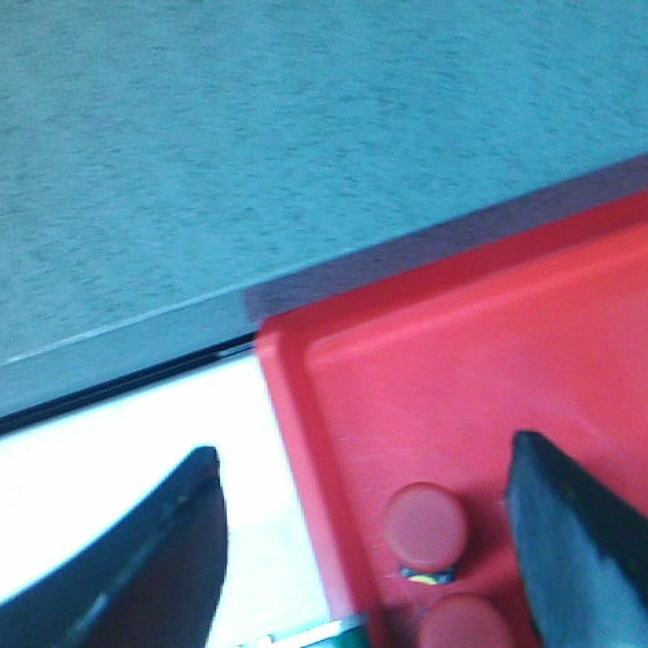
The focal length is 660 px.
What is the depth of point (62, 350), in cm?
34.2
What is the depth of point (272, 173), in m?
0.368
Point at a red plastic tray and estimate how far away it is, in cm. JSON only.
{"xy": [623, 330], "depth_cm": 39.8}
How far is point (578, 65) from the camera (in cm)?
37.1
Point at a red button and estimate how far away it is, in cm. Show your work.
Location: (424, 523)
Opposite edges: (386, 527), (467, 527)
Size in the image = 467 - 386 = 81 px
True size ≈ 3.5 cm
Depth = focal length * true size / size in the image = 660 * 3.5 / 81 = 28.5 cm
